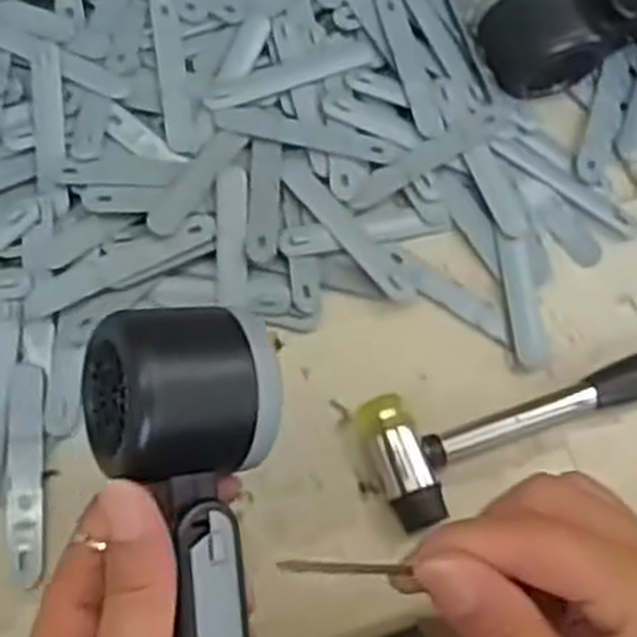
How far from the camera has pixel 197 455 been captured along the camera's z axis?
304mm

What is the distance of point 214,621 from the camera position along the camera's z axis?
295 millimetres

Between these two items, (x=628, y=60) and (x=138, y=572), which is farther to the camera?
(x=628, y=60)

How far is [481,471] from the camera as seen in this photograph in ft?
1.45

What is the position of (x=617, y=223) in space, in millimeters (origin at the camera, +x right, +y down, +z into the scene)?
(156, -51, 484)

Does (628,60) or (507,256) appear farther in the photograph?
(628,60)

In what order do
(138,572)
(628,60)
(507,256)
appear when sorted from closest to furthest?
(138,572) → (507,256) → (628,60)

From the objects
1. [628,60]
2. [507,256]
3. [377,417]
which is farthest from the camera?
[628,60]

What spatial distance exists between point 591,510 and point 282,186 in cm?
22.5

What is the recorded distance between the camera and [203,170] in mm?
447

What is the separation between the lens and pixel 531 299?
46.6 centimetres

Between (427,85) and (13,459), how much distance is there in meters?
0.28

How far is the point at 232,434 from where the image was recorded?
1.005ft

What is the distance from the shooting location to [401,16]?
0.49 metres

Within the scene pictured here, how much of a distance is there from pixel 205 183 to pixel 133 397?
18.0 centimetres

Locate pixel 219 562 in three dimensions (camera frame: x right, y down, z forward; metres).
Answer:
(-0.032, 0.076, 0.295)

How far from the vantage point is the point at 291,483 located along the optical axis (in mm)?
427

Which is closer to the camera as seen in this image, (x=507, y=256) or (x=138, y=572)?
(x=138, y=572)

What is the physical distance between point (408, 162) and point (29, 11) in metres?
0.22

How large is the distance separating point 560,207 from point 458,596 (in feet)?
0.82

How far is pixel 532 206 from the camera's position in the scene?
482 mm

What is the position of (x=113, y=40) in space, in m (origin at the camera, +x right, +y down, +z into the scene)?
(-0.109, -0.148, 0.466)

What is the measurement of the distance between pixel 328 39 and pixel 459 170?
0.336 feet
